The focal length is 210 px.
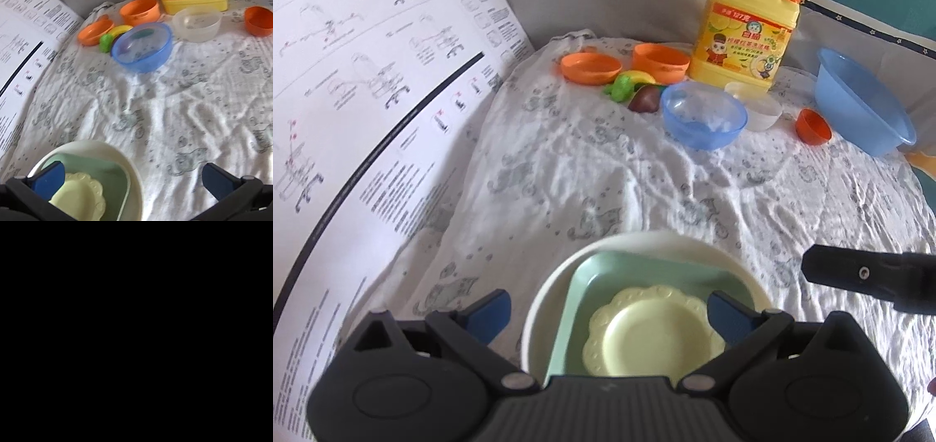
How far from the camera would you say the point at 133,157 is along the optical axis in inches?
10.23

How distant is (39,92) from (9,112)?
88mm

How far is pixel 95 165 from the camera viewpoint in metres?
0.256

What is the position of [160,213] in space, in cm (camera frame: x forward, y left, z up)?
(20.7, -2.6, -10.9)

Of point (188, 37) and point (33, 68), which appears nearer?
point (188, 37)

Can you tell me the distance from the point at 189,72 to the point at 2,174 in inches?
15.41

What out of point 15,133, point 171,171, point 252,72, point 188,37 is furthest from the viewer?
point 15,133

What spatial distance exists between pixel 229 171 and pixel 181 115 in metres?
0.098

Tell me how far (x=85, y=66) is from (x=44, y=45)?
0.679 feet

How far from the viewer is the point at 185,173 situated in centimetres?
22.7

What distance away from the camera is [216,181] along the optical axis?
10.8 cm

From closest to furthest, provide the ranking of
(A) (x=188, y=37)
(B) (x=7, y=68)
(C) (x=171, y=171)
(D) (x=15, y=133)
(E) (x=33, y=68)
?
(C) (x=171, y=171) → (A) (x=188, y=37) → (D) (x=15, y=133) → (B) (x=7, y=68) → (E) (x=33, y=68)

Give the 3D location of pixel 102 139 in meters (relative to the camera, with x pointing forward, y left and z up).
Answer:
(0.290, 0.046, -0.041)

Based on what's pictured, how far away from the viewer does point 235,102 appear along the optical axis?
10.35 inches

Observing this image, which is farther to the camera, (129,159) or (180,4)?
(180,4)

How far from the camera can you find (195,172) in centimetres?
22.4

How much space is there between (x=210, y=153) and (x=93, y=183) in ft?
0.468

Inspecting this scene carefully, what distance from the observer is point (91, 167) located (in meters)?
0.259

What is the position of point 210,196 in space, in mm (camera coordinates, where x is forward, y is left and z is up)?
(201, -77, -90)

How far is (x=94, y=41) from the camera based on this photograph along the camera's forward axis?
454 mm

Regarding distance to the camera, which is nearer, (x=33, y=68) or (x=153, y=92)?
(x=153, y=92)

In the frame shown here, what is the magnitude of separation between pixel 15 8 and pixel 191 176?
64.5 cm

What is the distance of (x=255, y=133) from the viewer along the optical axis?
0.743ft
